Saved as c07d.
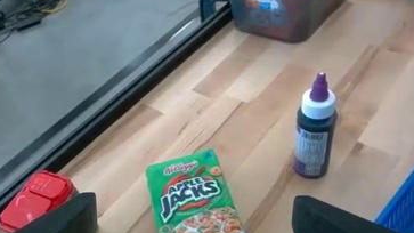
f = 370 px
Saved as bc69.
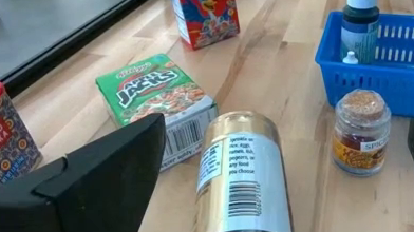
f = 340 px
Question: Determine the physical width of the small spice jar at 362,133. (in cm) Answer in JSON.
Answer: {"estimate_cm": 4.4}

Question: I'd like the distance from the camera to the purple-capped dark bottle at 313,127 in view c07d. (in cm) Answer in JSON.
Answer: {"estimate_cm": 33.5}

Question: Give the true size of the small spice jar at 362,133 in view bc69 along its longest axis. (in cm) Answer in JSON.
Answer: {"estimate_cm": 7.3}

